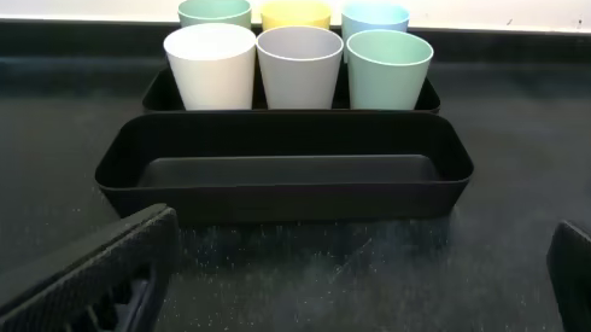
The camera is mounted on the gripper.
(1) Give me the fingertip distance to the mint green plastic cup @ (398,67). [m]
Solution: 0.240
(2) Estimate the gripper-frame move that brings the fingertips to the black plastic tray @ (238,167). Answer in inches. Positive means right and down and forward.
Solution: -3.9, 4.2, 7.5
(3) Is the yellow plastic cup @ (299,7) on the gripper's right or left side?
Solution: left
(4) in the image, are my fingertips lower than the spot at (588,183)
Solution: yes
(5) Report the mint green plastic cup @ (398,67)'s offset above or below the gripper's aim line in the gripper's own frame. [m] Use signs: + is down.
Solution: 0.033
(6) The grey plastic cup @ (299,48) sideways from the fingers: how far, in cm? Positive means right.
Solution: -6.3
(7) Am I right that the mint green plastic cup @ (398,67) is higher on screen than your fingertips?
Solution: yes
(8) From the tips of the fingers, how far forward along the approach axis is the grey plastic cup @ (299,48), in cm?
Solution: 29.8
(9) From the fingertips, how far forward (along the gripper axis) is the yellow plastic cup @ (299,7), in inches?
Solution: 14.2
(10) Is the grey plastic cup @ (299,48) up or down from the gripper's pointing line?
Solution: down
